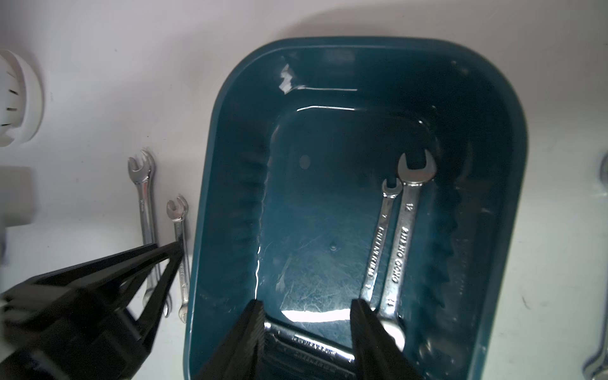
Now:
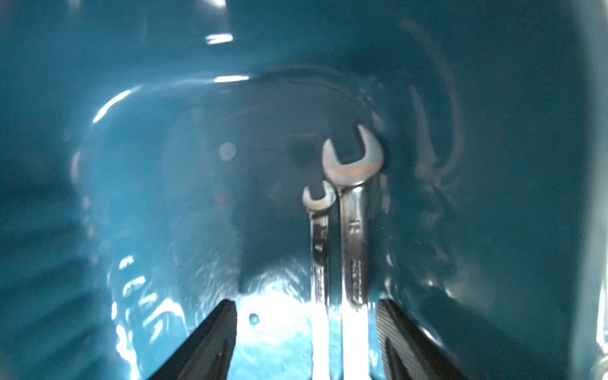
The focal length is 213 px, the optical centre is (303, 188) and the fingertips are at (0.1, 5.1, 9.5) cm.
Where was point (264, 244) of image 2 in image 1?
[352, 205]
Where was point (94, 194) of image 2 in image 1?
[275, 153]
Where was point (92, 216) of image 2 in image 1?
[271, 164]
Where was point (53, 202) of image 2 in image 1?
[259, 150]
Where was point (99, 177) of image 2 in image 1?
[279, 146]
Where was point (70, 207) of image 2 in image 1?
[264, 156]
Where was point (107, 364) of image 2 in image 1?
[254, 242]
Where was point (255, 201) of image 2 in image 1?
[354, 182]
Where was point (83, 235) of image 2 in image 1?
[265, 171]
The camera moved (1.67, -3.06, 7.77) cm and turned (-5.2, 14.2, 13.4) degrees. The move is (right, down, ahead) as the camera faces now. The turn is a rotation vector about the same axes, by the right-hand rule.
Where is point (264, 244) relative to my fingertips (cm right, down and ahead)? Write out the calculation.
Same point in image 1: (352, 205)
Lens distortion: small
With the camera's turn undone = (352, 205) rotated by (5.2, -14.2, -13.4) degrees = (299, 180)
Shift in y = 180 - 244 = -64 px
Pixels from centre = 180 - 188 = -8 px
Depth = (focal length * move down - pixels from centre * move ahead) / shift = (213 * (-3.06) - (-8) * 7.77) / (-64) = (-651.78 - (-62.16)) / (-64) = -589.62 / (-64) = 9.2 cm
Right of the camera = (x - centre x) * depth / focal length = (264 - 303) * 9.2 / 213 = -1.7 cm
Down from the camera = (y - centre y) * depth / focal length = (244 - 188) * 9.2 / 213 = 2.4 cm
From the fingertips = (right, down, depth) - fingertips = (-1.7, 2.4, 9.2) - (0.1, 5.1, 9.5) = (-1.8, -2.7, -0.3) cm
Would closing now pinch that exact spot? no
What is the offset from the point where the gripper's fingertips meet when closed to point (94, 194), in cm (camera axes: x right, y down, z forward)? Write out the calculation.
Same point in image 1: (275, 153)
Lens distortion: small
With the camera's turn undone = (275, 153) rotated by (5.2, -14.2, -13.4) degrees = (207, 144)
Shift in x = 207 - 94 = 113 px
Pixels from centre = 207 - 303 = -96 px
Depth = (focal length * move right - pixels from centre * move ahead) / shift = (213 * 1.67 - (-96) * 7.77) / 113 = (355.71 - (-745.92)) / 113 = 1101.63 / 113 = 9.7 cm
Right of the camera = (x - centre x) * depth / focal length = (94 - 303) * 9.7 / 213 = -9.5 cm
Down from the camera = (y - centre y) * depth / focal length = (194 - 188) * 9.7 / 213 = 0.3 cm
From the fingertips = (right, down, depth) - fingertips = (-9.5, 0.3, 9.7) - (0.1, 5.1, 9.5) = (-9.6, -4.8, 0.2) cm
Would closing now pinch that exact spot? no
